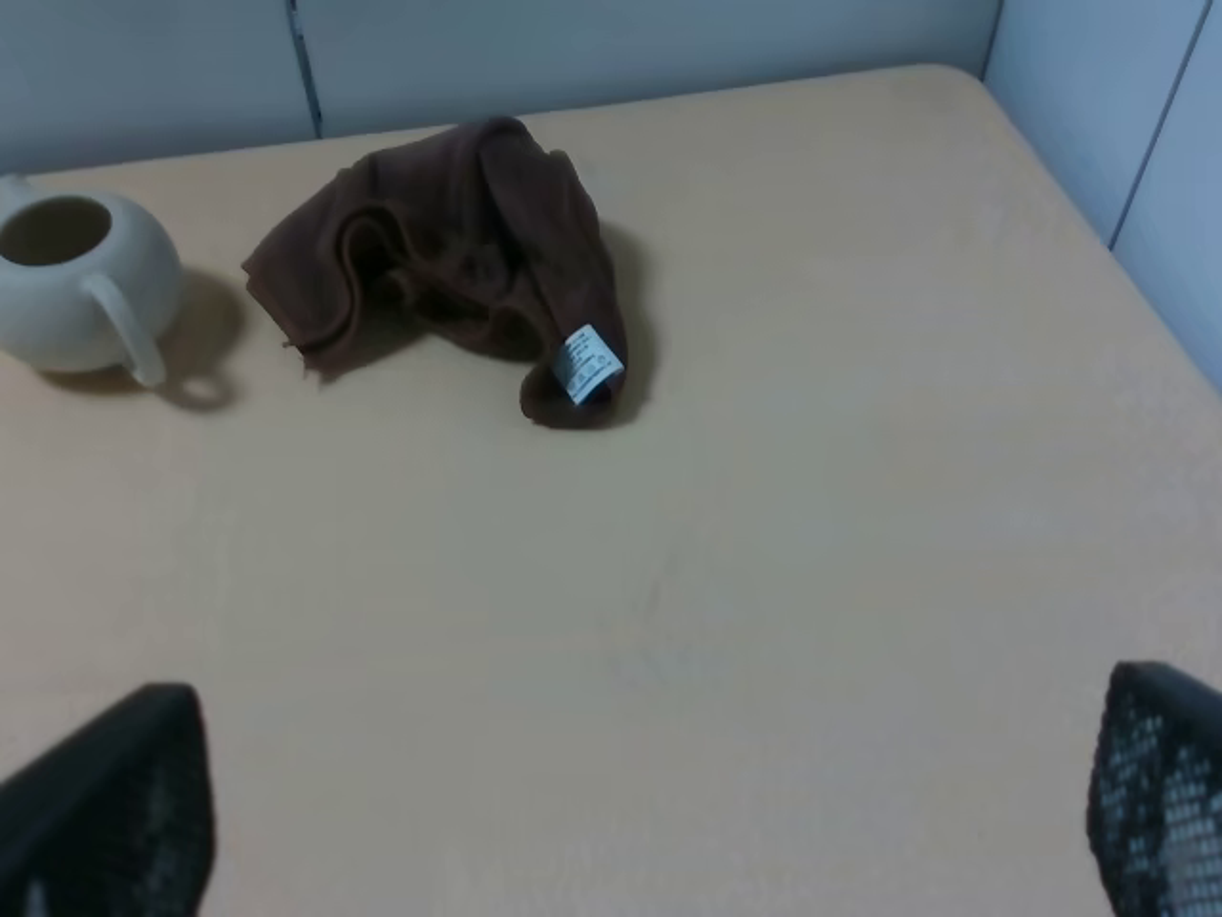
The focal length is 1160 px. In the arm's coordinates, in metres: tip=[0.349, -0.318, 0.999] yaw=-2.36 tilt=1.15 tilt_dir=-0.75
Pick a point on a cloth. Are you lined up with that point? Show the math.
Cloth: pixel (449, 258)
Where the gripper would land if it went straight down: below the image
Offset right in the image ≈ -0.083 m
Offset up in the image ≈ 0.365 m
Image right, in the arm's axes = (cos(yaw), sin(yaw)) = (cos(-2.36), sin(-2.36)) = (-0.710, -0.704)
Image up, in the arm's axes = (-sin(yaw), cos(yaw)) = (0.704, -0.710)
Move = offset right · image right + offset up · image up = -0.083 · (-0.710, -0.704) + 0.365 · (0.704, -0.710) = (0.316, -0.201) m
Goal = tip + move = (0.349, -0.318) + (0.316, -0.201) = (0.665, -0.519) m
Distance to move = √(0.316² + (-0.201)²) = 0.375 m
Lined up (within 0.02 m)? 0.375 ≥ 0.02, so no
